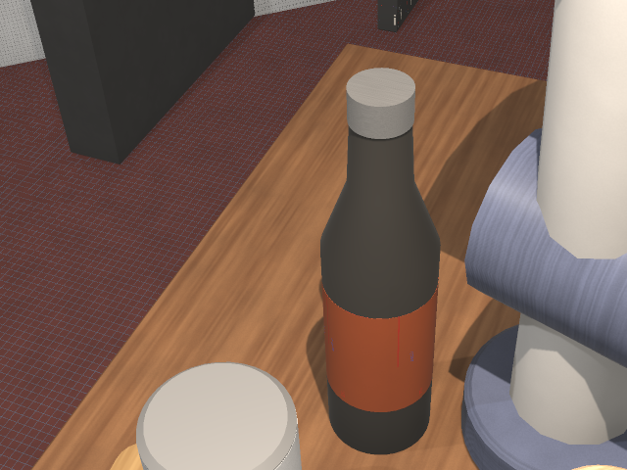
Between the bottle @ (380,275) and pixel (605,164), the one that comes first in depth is pixel (605,164).
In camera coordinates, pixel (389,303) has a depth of 46.9 cm.
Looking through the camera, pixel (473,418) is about 53.1 cm away.
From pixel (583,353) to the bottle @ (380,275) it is 10.5 cm.
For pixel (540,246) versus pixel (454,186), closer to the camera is pixel (540,246).
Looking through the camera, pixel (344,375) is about 51.8 cm away.
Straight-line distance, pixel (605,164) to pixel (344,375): 19.6 cm.
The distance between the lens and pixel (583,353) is 46.5 cm.
